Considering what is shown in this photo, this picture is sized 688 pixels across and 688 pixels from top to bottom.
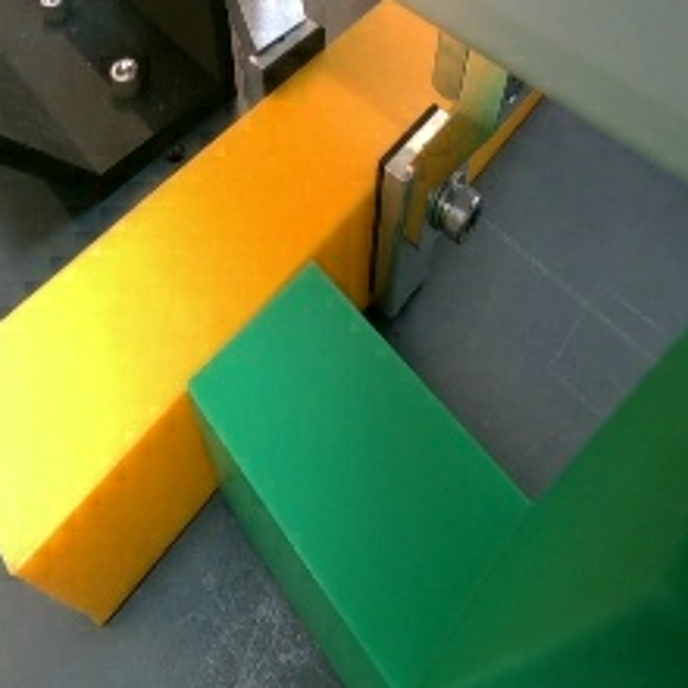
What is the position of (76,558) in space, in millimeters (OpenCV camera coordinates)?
(-48, 29, 85)

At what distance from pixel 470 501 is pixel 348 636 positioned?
0.02m

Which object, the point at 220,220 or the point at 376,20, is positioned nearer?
the point at 220,220

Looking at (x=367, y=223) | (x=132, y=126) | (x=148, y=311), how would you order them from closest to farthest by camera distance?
1. (x=148, y=311)
2. (x=367, y=223)
3. (x=132, y=126)

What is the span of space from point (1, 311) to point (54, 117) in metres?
0.06

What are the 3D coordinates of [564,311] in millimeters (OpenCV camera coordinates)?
(65, -7, 148)

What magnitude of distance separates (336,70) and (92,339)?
0.265ft

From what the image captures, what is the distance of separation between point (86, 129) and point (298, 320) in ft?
0.39

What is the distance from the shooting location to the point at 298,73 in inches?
5.02

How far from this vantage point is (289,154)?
0.12 metres

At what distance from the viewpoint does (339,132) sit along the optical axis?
0.12m

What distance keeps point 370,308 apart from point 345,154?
0.128 ft

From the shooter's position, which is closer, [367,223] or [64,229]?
[367,223]

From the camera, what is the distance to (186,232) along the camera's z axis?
0.10m

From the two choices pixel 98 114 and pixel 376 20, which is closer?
pixel 376 20

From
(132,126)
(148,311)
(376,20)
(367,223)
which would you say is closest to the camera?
(148,311)

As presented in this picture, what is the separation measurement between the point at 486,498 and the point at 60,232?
0.14 m

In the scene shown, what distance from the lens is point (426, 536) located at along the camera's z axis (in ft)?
0.24

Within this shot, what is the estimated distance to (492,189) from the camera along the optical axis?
0.17m

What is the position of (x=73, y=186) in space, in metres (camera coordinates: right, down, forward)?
(-0.084, -0.037, 0.146)

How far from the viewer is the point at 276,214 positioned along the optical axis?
4.21 inches

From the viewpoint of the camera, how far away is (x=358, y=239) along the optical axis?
117 mm

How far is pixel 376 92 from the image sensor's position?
0.13 m
